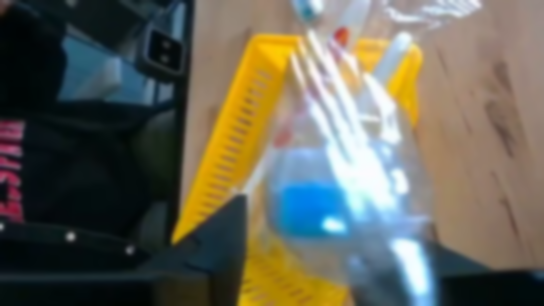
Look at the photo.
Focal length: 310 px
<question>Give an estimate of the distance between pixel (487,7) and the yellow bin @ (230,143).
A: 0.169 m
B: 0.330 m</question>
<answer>A: 0.169 m</answer>
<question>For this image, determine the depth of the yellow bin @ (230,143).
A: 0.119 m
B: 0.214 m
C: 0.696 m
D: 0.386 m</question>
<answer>B: 0.214 m</answer>
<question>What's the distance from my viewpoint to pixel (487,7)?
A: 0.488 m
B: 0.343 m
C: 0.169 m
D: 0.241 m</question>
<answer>C: 0.169 m</answer>
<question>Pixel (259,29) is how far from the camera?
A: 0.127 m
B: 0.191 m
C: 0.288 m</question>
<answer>C: 0.288 m</answer>
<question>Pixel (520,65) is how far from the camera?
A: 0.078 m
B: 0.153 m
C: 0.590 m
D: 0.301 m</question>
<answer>B: 0.153 m</answer>
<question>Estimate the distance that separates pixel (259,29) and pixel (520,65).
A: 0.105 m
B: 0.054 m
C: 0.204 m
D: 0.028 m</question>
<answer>C: 0.204 m</answer>
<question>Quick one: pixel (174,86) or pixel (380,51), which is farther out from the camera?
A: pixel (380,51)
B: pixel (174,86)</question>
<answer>B: pixel (174,86)</answer>
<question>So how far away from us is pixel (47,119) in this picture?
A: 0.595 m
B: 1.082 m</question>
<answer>A: 0.595 m</answer>
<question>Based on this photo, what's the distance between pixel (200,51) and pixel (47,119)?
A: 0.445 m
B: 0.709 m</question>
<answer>A: 0.445 m</answer>
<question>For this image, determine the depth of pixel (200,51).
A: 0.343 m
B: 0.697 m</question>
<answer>A: 0.343 m</answer>
